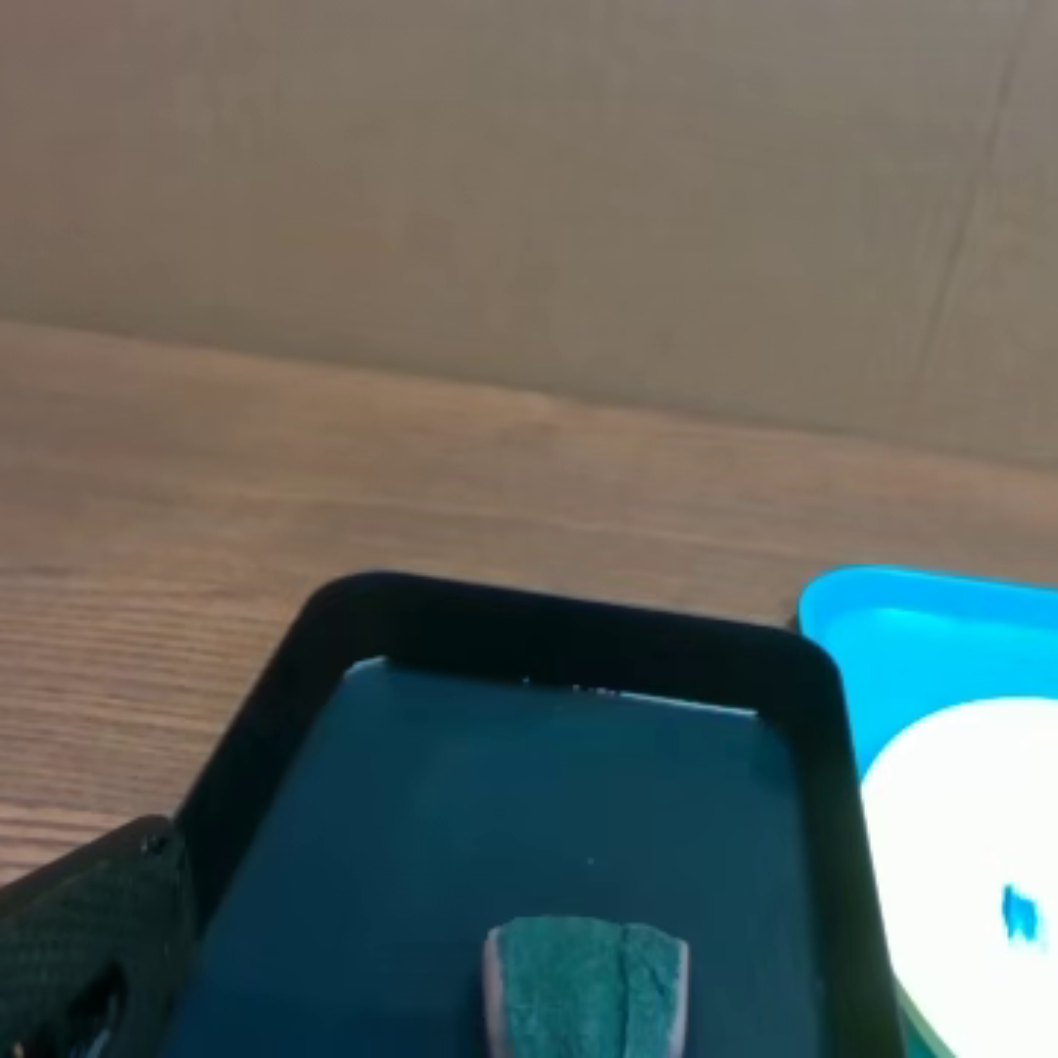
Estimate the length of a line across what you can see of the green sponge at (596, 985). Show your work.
Physical size ≈ 5.0 cm
Opposite edges: (483, 985), (686, 985)
Apparent size = 686 − 483 = 203 px
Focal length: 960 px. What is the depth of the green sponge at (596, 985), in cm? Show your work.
Distance = focal length × physical size ÷ apparent size = 960 × 5.0 ÷ 203 = 23.6 cm
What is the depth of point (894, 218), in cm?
56.0
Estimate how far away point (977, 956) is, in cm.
28.2
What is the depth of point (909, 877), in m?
0.30
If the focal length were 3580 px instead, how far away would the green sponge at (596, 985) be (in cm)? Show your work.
Distance = focal length × physical size ÷ apparent size = 3580 × 5.0 ÷ 203 = 88.2 cm
